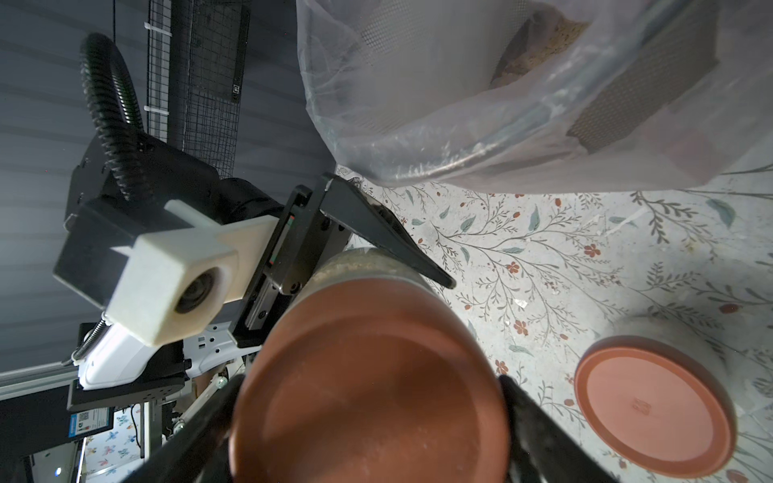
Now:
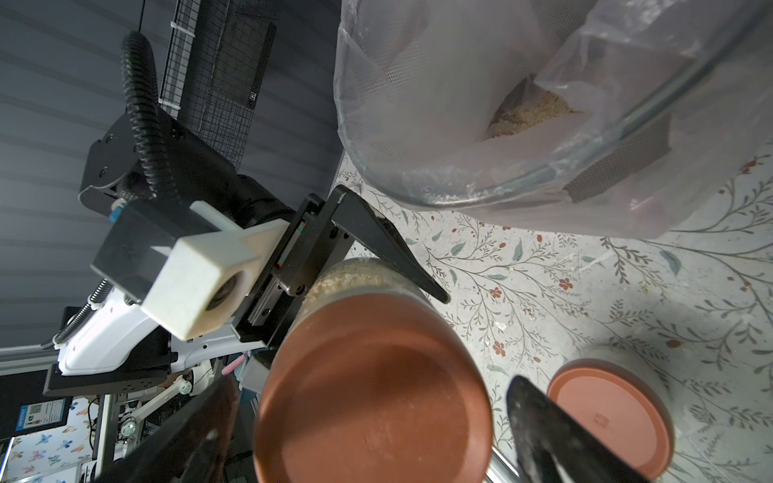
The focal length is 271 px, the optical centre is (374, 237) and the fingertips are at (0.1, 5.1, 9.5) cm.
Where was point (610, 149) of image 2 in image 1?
[627, 62]
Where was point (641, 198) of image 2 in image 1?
[679, 135]
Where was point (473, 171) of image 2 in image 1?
[447, 128]
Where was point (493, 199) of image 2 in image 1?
[474, 161]
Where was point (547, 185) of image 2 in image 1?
[542, 131]
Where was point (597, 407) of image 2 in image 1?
[634, 391]
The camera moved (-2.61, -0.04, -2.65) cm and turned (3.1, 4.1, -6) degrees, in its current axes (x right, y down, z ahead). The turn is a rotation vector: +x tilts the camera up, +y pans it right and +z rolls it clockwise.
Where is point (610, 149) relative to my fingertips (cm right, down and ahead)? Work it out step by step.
Match in image 1: (627, 62)
Lens distortion: small
Corrected for the turn = (627, 62) rotated by (-3.1, -4.1, 6) degrees = (601, 116)
Shift in y = 116 − 149 = -33 px
Pixels from centre = 116 − 237 = -121 px
Depth = (focal length × move down − pixels from centre × move ahead) / shift = (271 × (-0.04) − (-121) × (-2.65)) / (-33) = (-10.84 − 320.65) / (-33) = -331.49 / (-33) = 10.0 cm
Right of the camera ≈ 8.7 cm
Down from the camera ≈ -3.1 cm
Offset = (right, down, depth) − fingertips = (8.7, -3.1, 10.0) − (0.1, 5.1, 9.5) = (8.6, -8.2, 0.5) cm
Between the fingers? no
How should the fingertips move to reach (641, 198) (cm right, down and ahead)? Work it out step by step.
Match in image 1: (679, 135)
Lens distortion: small, but non-square pixels can throw off triangulation
Depth by eye ≈ 16.0 cm
Right of the camera ≈ 15.8 cm
Down from the camera ≈ -2.1 cm
Offset = (right, down, depth) − fingertips = (15.8, -2.1, 16.0) − (0.1, 5.1, 9.5) = (15.7, -7.2, 6.5) cm
Between the fingers? no
